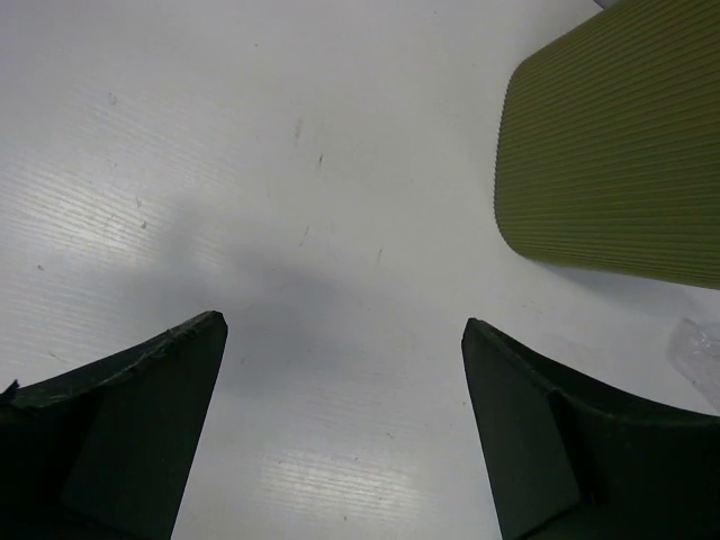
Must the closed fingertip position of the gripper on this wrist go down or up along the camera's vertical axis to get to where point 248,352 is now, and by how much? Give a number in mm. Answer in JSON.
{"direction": "down", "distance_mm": 40}

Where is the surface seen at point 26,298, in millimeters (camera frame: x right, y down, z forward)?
(-203, 15, 266)

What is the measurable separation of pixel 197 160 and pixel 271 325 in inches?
4.98

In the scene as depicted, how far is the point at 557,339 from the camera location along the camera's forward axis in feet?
1.43

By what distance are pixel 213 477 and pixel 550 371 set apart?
0.29 meters

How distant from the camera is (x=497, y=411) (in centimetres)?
11.3

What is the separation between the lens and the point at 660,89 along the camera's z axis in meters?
0.25

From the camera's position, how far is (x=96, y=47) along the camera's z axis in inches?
10.69

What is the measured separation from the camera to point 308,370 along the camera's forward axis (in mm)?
338

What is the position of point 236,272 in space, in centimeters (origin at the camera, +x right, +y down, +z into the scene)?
(-8.7, -0.1, 31.3)

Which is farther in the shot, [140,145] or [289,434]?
[289,434]

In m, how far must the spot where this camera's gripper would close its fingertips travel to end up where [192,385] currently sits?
0.05

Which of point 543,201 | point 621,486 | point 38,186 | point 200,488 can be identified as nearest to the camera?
point 621,486

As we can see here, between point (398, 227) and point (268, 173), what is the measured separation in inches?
4.40

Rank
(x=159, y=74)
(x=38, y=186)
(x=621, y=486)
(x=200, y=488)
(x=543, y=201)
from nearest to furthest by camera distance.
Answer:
(x=621, y=486)
(x=38, y=186)
(x=159, y=74)
(x=200, y=488)
(x=543, y=201)

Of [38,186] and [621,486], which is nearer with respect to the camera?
[621,486]

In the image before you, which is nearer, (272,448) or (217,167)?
(217,167)

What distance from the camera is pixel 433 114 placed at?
14.41 inches

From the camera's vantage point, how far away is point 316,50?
325 millimetres

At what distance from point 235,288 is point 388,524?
0.24m

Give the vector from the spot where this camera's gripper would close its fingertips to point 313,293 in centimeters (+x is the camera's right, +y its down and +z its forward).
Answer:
(-2.9, -0.2, 18.6)

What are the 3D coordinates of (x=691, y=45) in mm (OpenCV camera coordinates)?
(179, -124, 237)

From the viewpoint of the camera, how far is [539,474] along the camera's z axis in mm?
88

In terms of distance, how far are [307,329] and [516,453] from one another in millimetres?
247

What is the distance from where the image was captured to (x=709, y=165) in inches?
9.00

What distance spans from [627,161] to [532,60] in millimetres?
147

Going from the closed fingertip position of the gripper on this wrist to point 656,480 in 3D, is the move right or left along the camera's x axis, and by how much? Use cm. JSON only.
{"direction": "right", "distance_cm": 4.5}
